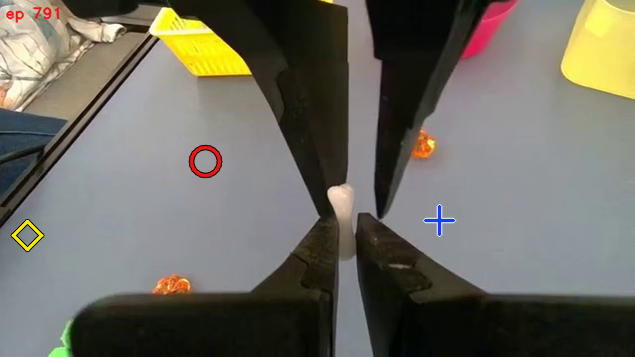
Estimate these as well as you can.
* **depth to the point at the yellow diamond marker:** 24.2 centimeters
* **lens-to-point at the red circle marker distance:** 26.3 centimeters
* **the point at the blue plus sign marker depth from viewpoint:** 21.8 centimeters
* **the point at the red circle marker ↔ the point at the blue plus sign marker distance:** 18.4 centimeters
